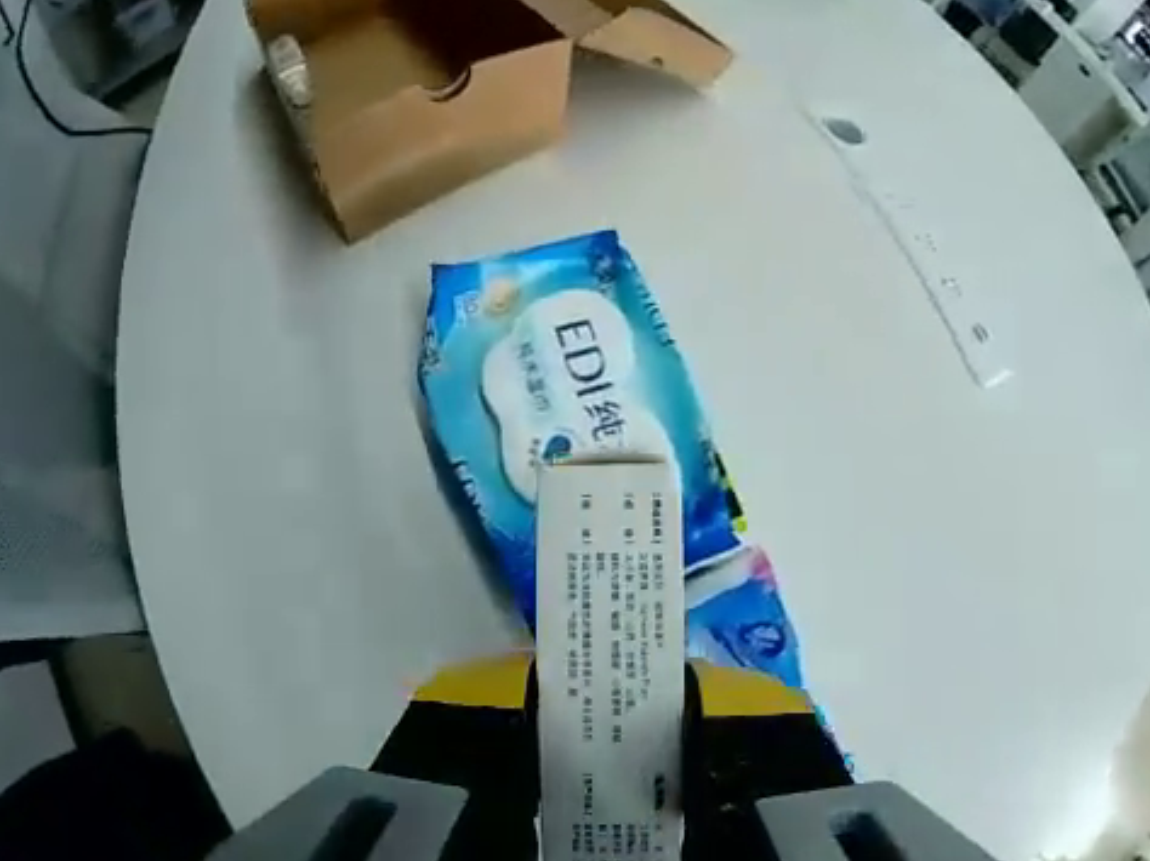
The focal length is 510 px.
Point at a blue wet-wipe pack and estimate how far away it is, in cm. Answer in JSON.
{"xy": [551, 362], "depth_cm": 22.8}
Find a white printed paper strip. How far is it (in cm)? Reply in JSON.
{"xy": [610, 520], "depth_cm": 9.4}
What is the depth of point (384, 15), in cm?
33.7
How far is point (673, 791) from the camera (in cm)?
7.7
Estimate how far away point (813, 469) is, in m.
0.274
